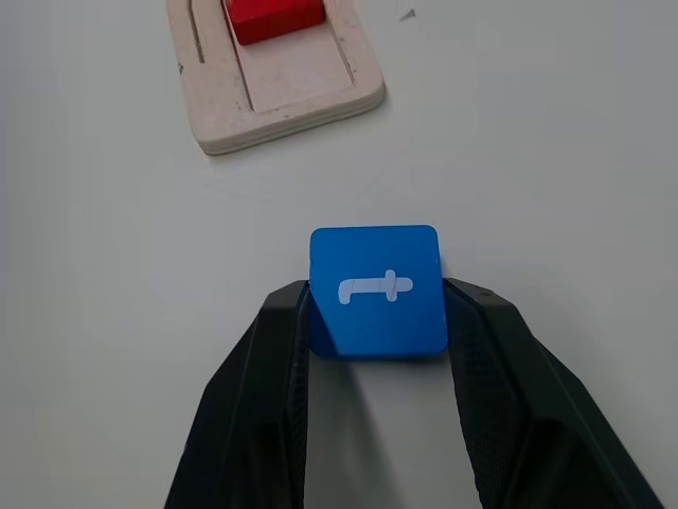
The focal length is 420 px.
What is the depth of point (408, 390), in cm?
10.0
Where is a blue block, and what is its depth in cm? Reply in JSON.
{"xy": [375, 275], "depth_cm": 9.4}
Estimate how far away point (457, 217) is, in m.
0.116
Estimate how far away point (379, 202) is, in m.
0.119
